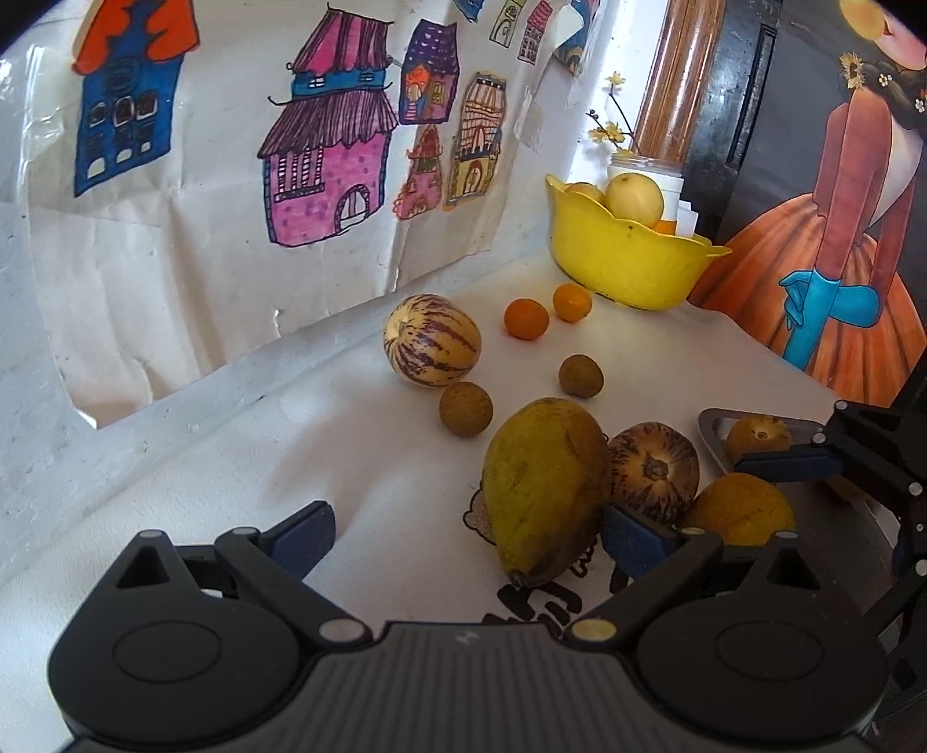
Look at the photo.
For my depth test, please say which of the yellow bowl located at (638, 267) and the pale striped melon located at (433, 343) is the farther object. Use a full sentence.
Of the yellow bowl located at (638, 267) and the pale striped melon located at (433, 343), the camera is farther from the yellow bowl.
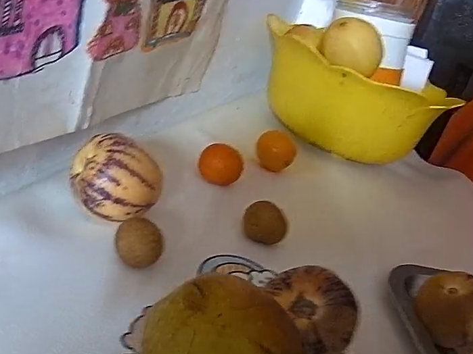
For my depth test, please say which of the yellow bowl located at (356, 117) and the kiwi located at (454, 300) is the farther object. Use a full sentence.
Of the yellow bowl located at (356, 117) and the kiwi located at (454, 300), the camera is farther from the yellow bowl.
